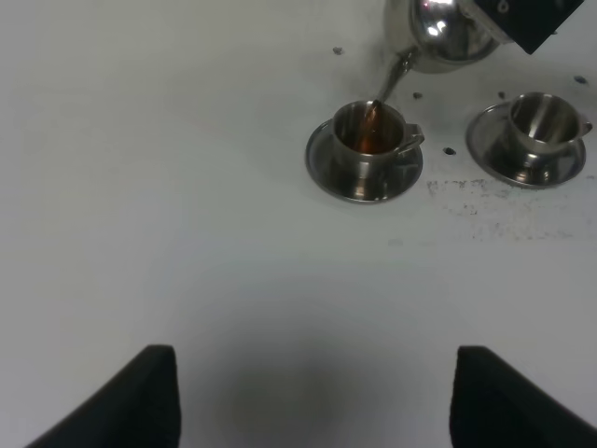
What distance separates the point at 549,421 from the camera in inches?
3.50

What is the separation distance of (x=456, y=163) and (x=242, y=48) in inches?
8.77

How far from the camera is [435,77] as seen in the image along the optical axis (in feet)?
1.670

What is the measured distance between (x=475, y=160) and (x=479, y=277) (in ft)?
0.356

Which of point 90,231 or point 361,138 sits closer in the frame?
point 90,231

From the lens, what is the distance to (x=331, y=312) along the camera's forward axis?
37.6 centimetres

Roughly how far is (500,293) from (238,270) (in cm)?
18.0

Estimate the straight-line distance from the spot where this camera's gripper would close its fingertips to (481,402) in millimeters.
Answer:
37

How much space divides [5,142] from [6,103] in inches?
1.76

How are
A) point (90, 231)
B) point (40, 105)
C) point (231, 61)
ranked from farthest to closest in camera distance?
point (231, 61) > point (40, 105) > point (90, 231)

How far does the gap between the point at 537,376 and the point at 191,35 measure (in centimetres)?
40.7

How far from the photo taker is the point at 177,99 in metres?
0.483

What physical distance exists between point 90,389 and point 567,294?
0.314m

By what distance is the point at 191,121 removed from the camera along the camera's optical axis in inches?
18.45

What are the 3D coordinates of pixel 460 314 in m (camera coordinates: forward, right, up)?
(0.378, 0.104, -0.057)

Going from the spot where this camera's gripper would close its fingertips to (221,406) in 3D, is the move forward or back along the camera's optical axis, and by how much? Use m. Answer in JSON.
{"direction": "forward", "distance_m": 0.215}

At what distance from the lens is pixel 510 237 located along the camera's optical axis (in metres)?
0.414

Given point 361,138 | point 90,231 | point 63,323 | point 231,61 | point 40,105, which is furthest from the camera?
point 231,61

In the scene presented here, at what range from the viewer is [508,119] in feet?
1.422

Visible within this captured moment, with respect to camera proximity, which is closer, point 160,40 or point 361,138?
point 361,138

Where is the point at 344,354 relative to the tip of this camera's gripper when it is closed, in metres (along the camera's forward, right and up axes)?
(0.236, 0.023, -0.050)

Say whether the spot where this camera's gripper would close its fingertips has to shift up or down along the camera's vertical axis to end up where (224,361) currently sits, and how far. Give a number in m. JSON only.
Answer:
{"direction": "down", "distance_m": 0.053}

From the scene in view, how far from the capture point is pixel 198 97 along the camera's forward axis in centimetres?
48.4

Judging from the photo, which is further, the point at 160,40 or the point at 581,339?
the point at 160,40

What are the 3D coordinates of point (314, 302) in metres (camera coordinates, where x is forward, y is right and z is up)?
(0.379, 0.007, -0.050)

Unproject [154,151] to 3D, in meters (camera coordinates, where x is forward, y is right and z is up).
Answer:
(0.449, -0.118, 0.060)

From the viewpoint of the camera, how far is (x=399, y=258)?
15.81 inches
